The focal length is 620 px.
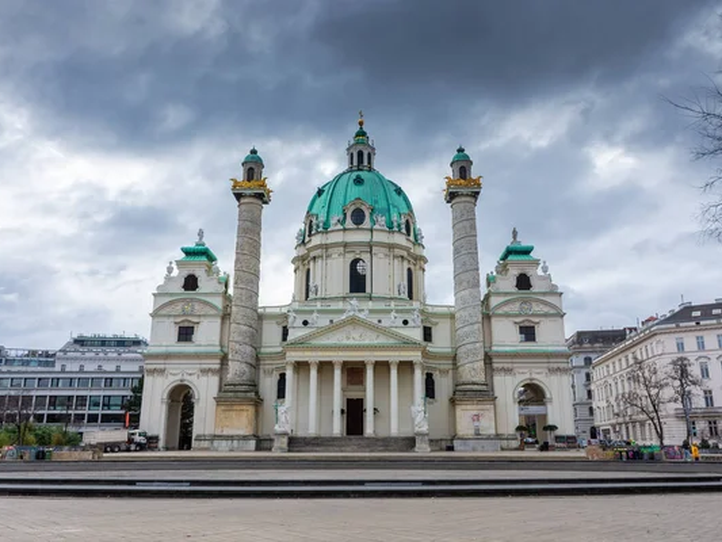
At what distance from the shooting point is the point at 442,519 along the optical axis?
929 centimetres

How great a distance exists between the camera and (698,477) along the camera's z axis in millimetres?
16234

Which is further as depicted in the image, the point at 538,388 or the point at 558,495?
the point at 538,388

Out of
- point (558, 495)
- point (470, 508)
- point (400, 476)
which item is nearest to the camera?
point (470, 508)

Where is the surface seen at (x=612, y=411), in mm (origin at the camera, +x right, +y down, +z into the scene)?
(31568, 17566, 77057)

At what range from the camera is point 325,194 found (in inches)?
2588

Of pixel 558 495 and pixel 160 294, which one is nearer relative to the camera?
pixel 558 495

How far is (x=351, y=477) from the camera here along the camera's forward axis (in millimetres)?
18021

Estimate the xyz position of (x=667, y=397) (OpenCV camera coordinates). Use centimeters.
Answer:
(3116, 1289, 6253)

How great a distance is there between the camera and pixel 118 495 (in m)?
13.4

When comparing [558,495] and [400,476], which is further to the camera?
[400,476]

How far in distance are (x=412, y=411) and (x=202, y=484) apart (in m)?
32.6

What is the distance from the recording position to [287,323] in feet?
183

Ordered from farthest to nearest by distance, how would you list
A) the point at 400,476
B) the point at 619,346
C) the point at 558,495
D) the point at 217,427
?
the point at 619,346, the point at 217,427, the point at 400,476, the point at 558,495

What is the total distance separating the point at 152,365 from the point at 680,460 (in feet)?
138

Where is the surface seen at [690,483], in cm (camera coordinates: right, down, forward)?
(785, 506, 1465)

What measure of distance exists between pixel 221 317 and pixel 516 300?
26.7 metres

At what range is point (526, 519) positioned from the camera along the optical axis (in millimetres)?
9231

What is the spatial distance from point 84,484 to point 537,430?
48.1 m

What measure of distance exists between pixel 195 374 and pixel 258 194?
16758 mm

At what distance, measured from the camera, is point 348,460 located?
32.5 m

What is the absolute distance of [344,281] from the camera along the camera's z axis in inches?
2340

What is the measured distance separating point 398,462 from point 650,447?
16730 mm
